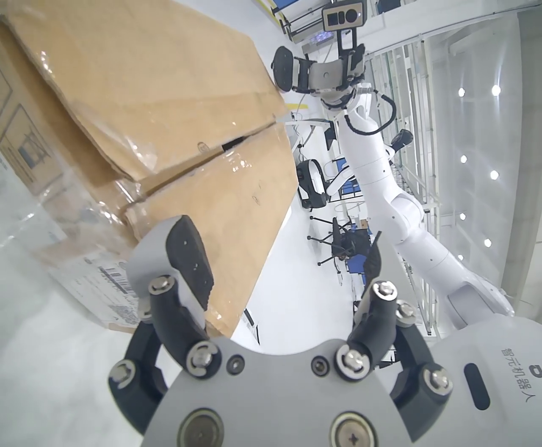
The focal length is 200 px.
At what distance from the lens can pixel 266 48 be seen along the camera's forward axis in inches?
102.57

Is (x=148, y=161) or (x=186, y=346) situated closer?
(x=186, y=346)

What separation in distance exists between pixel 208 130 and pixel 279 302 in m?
2.206

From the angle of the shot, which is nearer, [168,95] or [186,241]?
[186,241]

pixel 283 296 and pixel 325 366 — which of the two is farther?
pixel 283 296

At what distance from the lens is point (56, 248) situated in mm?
132

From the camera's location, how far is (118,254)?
0.110 meters

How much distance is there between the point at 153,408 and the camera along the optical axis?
5.8 centimetres

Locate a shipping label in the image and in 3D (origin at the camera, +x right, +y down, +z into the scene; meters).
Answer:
(114, 283), at (-0.110, 0.041, 0.134)

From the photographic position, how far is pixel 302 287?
270.0 cm

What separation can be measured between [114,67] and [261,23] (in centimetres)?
357.7

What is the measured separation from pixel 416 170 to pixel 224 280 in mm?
6828

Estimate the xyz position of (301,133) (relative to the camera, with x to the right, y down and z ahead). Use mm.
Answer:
(450, -1511, 3375)

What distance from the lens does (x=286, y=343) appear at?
2.074m

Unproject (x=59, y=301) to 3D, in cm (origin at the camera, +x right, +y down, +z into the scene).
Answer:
(-20.8, 7.5, 18.1)

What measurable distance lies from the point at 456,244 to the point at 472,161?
7.766 feet

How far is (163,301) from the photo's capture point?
0.074 m

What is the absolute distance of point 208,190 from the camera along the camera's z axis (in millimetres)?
156
